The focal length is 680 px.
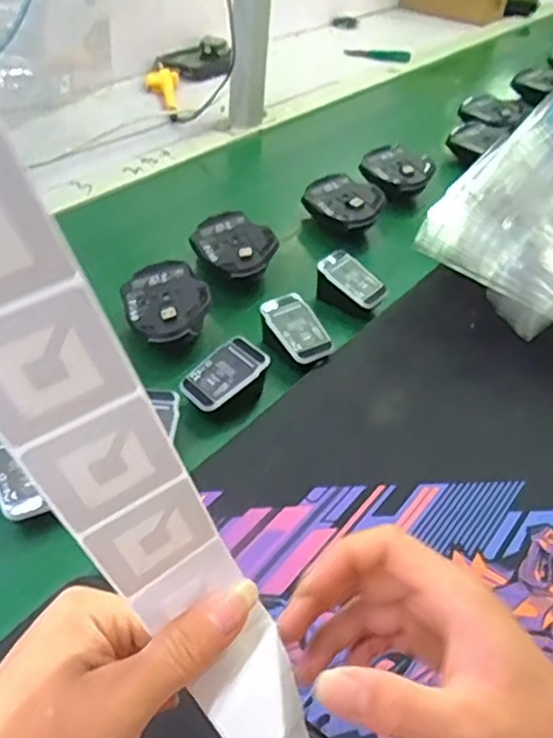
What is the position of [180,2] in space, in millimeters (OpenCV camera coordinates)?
(-164, -628, 1185)

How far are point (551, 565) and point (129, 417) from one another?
0.37 metres

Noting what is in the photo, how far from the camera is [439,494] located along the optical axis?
0.50 meters

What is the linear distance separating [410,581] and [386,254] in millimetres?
553

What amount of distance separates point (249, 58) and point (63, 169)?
12.47 inches

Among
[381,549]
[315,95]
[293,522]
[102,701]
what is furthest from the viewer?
[315,95]

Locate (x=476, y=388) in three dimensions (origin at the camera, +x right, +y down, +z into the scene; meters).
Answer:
(0.175, 0.017, 0.590)

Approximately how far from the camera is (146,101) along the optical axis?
42.50 inches

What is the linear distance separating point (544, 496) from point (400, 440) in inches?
4.68

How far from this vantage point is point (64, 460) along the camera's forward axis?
209mm

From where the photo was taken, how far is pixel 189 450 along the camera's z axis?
1.771 feet

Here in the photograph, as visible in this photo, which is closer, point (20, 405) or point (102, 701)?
point (20, 405)

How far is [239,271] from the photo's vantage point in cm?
65.4

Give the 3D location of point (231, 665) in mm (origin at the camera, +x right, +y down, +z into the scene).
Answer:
(-18, 118, 267)

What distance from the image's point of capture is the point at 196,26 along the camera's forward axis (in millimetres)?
1219

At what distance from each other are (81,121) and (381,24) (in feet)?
2.80

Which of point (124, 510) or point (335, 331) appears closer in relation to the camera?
point (124, 510)

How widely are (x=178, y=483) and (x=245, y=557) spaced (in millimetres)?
237

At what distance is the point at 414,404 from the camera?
0.56 m

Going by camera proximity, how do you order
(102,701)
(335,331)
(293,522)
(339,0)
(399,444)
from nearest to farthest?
1. (102,701)
2. (293,522)
3. (399,444)
4. (335,331)
5. (339,0)

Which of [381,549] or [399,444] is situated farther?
[399,444]

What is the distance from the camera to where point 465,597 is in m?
0.28

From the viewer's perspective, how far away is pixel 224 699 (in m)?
0.26
